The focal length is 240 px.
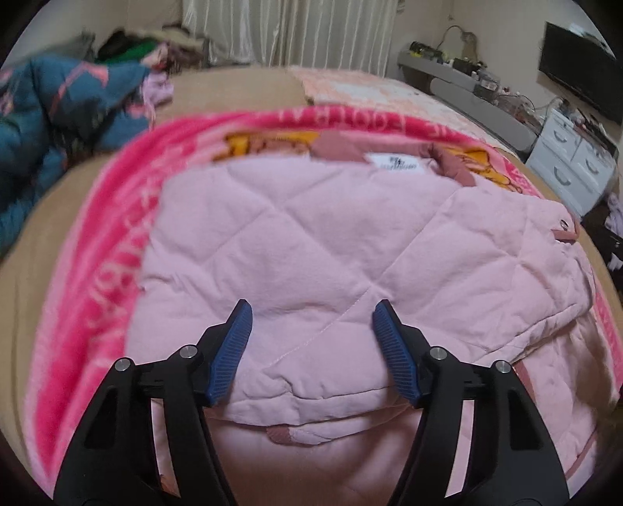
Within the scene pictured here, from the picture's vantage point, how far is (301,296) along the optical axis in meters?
0.111

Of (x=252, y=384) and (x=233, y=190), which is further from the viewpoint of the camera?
(x=233, y=190)

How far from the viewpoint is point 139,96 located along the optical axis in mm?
423

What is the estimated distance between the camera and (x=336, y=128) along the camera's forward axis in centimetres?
39.8

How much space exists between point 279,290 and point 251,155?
26.0 centimetres

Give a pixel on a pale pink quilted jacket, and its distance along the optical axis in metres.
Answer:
(319, 249), 0.127 metres

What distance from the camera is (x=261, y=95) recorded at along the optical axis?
59.6 cm

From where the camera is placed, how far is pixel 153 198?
0.233 m

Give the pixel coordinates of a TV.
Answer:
(580,62)

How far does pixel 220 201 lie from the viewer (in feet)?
0.479

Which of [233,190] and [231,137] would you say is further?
[231,137]

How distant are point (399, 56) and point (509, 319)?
9.648 ft

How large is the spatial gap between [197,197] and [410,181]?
15.9cm

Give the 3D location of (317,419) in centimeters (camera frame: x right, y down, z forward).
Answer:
(0.3, 7.2, 8.1)

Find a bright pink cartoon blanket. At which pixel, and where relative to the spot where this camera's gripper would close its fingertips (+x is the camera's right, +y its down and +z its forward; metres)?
(117, 218), offset (-0.221, -0.068, 0.076)

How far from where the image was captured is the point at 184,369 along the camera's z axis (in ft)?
0.206

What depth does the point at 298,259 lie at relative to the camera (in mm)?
122

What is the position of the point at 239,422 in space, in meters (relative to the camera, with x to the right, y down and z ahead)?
(-0.033, 0.080, 0.085)

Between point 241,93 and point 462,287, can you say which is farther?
point 241,93
